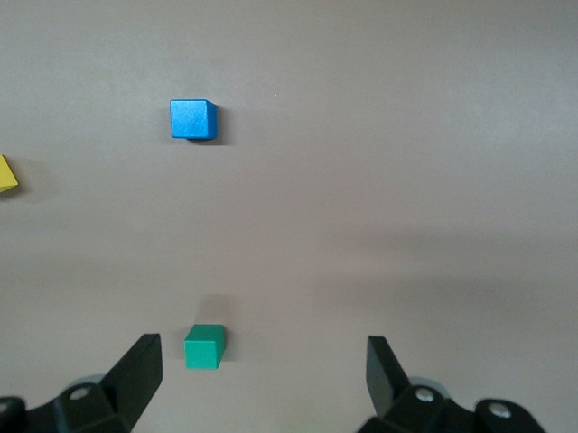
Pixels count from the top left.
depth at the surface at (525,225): 52.2 centimeters
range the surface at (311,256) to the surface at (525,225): 32.6 centimeters
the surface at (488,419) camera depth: 9.3 centimeters
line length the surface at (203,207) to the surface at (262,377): 30.4 centimeters
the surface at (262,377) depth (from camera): 58.8 centimeters
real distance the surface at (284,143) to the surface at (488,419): 45.0 centimeters
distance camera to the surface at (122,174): 52.4 centimeters
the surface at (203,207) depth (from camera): 53.0 centimeters
